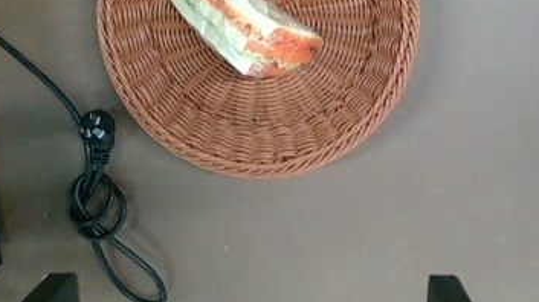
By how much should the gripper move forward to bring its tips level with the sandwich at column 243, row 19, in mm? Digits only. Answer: 326
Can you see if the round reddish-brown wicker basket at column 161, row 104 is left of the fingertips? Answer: Yes.
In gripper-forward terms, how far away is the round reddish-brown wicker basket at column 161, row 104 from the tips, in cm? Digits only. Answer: 41.2
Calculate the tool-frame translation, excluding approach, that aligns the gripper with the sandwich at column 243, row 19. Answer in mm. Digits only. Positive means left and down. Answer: (33, -60)
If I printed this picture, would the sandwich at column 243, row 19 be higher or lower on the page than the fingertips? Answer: Higher.
